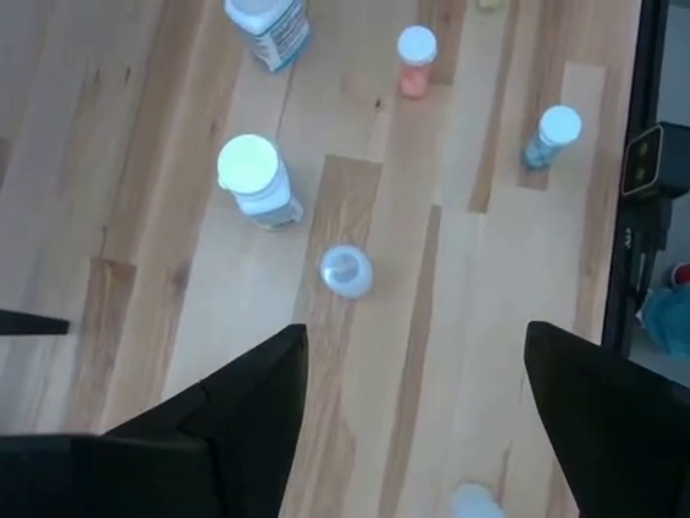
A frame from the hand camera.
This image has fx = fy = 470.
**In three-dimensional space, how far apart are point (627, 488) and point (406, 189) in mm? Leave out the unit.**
316

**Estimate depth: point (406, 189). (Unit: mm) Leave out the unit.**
370

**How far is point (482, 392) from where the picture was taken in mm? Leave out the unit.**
342

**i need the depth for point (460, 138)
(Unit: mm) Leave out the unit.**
371

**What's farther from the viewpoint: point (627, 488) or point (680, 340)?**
point (680, 340)

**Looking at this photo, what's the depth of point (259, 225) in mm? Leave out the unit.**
377

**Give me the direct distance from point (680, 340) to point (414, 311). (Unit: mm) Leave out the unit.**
883

